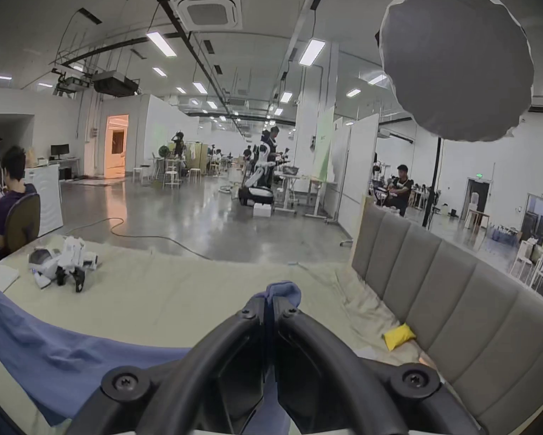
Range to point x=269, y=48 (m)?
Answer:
Maybe 4.53 m.
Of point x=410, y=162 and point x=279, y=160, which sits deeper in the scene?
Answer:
Point x=410, y=162, it's more distant.
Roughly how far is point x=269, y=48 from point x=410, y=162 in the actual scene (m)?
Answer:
Roughly 6.22 m in a straight line.
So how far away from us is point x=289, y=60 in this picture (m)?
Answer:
I'd estimate 4.84 m.
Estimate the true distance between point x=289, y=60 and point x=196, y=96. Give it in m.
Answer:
Looks like 3.57 m.
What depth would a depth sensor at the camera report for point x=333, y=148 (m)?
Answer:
I'd say 3.68 m.
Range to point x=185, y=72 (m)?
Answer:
The depth is 5.21 m.
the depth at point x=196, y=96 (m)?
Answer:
The depth is 6.14 m.
